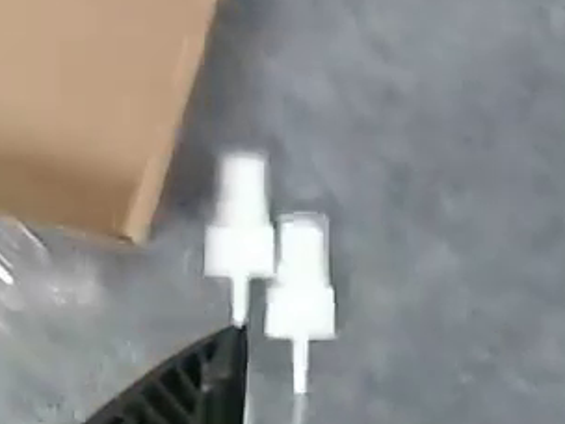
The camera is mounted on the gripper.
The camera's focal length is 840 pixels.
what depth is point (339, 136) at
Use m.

0.299 m.

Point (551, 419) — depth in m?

0.301 m.

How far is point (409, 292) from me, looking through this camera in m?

0.296 m.

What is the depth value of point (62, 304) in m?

0.280 m.

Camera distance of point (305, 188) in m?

0.295 m.

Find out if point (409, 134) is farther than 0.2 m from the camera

Yes.

